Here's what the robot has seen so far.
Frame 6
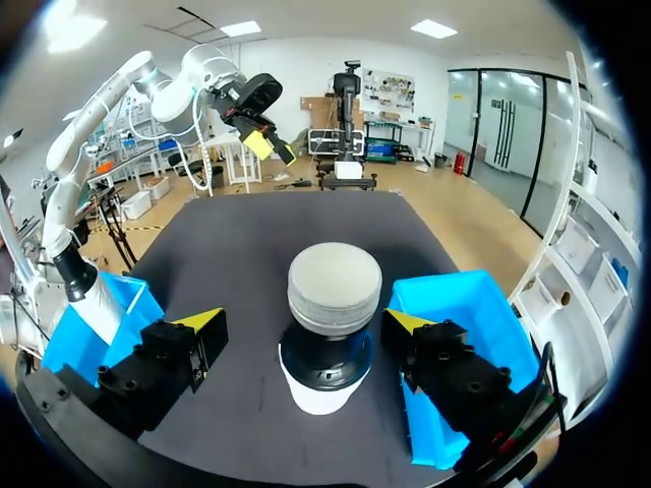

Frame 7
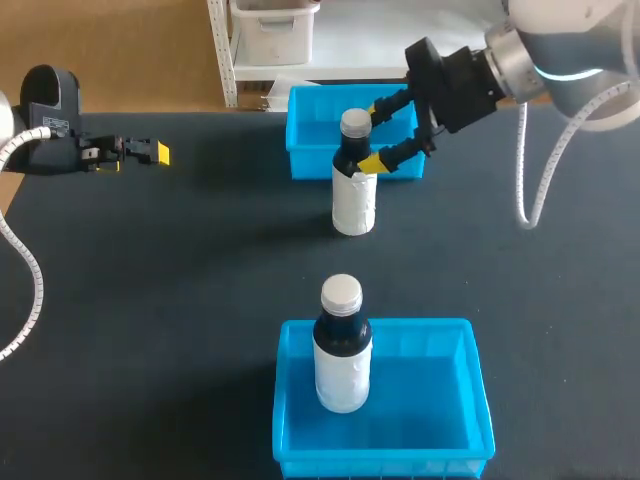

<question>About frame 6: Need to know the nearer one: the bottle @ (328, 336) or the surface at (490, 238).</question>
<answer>the bottle @ (328, 336)</answer>
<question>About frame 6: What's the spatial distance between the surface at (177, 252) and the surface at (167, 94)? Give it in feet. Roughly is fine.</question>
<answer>about 1 foot</answer>
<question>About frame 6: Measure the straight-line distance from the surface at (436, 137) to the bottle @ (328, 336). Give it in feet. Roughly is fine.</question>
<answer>about 17 feet</answer>
